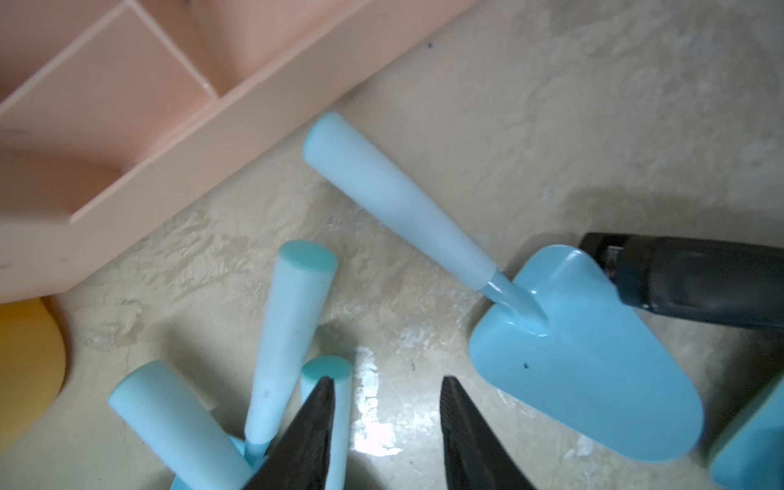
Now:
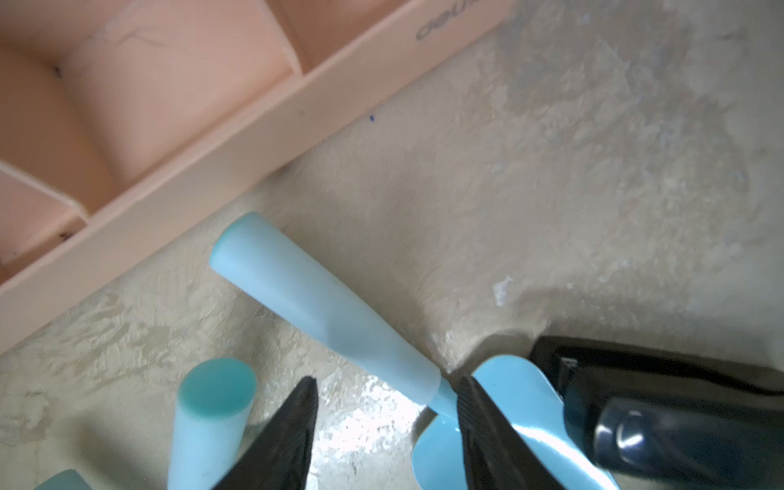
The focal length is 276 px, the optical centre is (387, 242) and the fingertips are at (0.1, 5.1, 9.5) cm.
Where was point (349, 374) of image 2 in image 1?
[409, 274]
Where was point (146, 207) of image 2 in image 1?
[261, 93]
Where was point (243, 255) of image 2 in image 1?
[330, 144]
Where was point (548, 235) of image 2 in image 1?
[591, 140]
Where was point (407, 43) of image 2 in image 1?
out of view
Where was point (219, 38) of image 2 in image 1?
out of view
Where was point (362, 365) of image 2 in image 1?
[426, 248]
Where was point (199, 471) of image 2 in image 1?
[289, 328]
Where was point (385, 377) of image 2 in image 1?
[446, 262]
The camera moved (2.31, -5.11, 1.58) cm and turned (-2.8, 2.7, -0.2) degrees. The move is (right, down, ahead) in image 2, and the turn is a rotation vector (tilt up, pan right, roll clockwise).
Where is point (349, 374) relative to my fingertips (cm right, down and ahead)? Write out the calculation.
In image 1: (409, 274)
Lens distortion: small
Corrected for the turn = (409, 274) rotated by (2.8, -2.7, 0.2) degrees = (396, 260)
Shift in y = 260 - 374 = -114 px
Pixels from centre = 260 - 242 = 18 px
Depth = (focal length * move down - pixels from centre * move ahead) / shift = (276 * (-5.11) - 18 * 1.58) / (-114) = (-1410.36 - 28.44) / (-114) = -1438.8 / (-114) = 12.6 cm
Right of the camera ~ -1.7 cm
Down from the camera ~ 5.6 cm
From the fingertips = (right, down, depth) - fingertips = (-1.7, 5.6, 12.6) - (0.1, 5.1, 9.5) = (-1.8, 0.5, 3.1) cm
Is that point where the fingertips would close? no
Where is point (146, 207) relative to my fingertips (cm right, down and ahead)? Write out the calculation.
In image 1: (261, 93)
Lens distortion: small
Corrected for the turn = (261, 93) rotated by (2.8, -2.7, 0.2) degrees = (242, 71)
Shift in y = 71 - 207 = -136 px
Pixels from centre = 71 - 242 = -171 px
Depth = (focal length * move down - pixels from centre * move ahead) / shift = (276 * (-5.11) - (-171) * 1.58) / (-136) = (-1410.36 - (-270.18)) / (-136) = -1140.18 / (-136) = 8.4 cm
Right of the camera = (x - centre x) * depth / focal length = (146 - 387) * 8.4 / 276 = -7.3 cm
Down from the camera = (y - centre y) * depth / focal length = (207 - 242) * 8.4 / 276 = -1.1 cm
From the fingertips = (right, down, depth) - fingertips = (-7.3, -1.1, 8.4) - (0.1, 5.1, 9.5) = (-7.4, -6.2, -1.1) cm
Is that point where the fingertips would close? no
